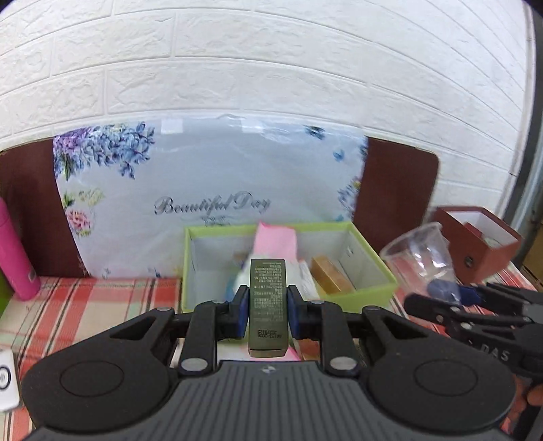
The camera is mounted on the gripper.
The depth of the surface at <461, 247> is 43.6 cm.
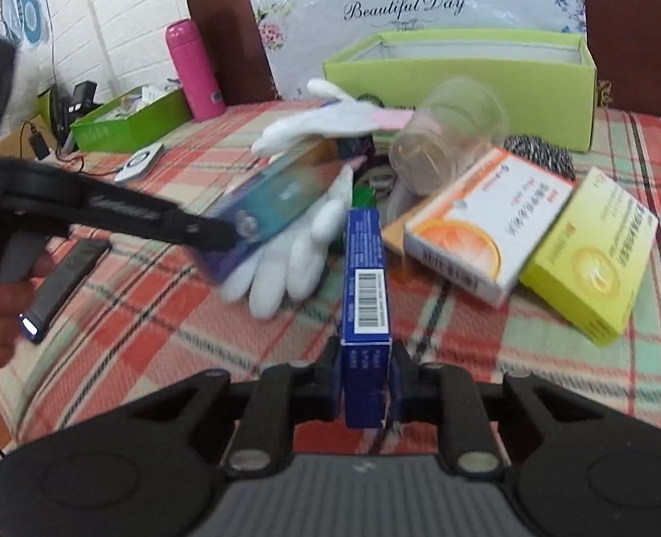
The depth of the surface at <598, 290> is 17.6 cm.
